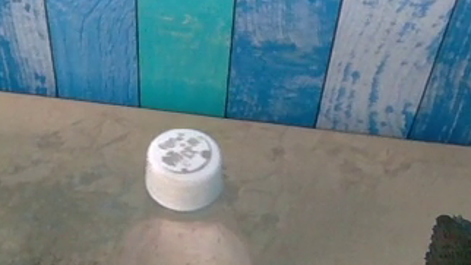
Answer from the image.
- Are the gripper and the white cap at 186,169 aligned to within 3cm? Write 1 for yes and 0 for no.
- 0
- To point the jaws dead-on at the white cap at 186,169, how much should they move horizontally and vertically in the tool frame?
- Move the gripper 0.006m to the right and 0.073m down.
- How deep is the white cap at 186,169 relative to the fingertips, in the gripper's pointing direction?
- Something like 0.112m.
